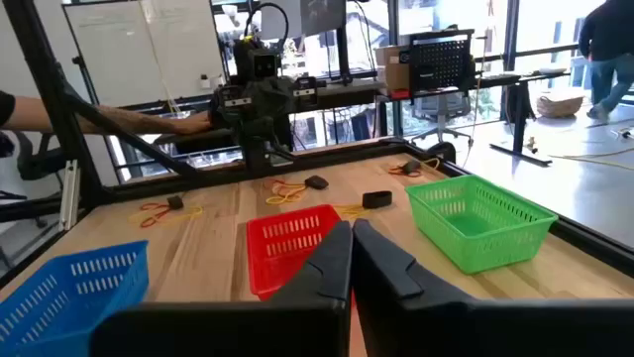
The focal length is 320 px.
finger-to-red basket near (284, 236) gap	33 cm
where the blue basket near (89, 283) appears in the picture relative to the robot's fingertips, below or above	below
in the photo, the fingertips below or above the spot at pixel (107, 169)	below
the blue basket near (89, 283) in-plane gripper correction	left by 30 cm; down by 20 cm
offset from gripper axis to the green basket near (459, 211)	right by 19 cm; down by 16 cm
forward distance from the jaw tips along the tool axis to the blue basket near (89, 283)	22 cm
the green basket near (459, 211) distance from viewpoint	48 cm
